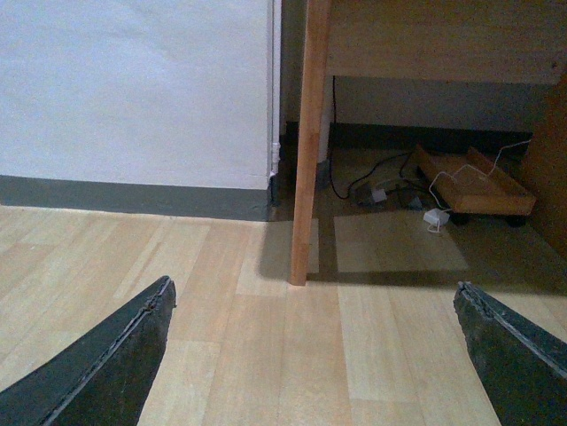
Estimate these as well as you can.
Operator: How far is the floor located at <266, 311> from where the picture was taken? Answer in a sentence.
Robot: In this image, the depth of the floor located at <266, 311> is roughly 0.790m.
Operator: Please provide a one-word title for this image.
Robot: Interior
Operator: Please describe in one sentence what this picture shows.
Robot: The picture shows a light wooden floor with a vertical wooden post in front of a white wall, a shallow wooden tray-like object and some cables beneath a wooden structure on the right, and dark gripper fingers at the lower edges.
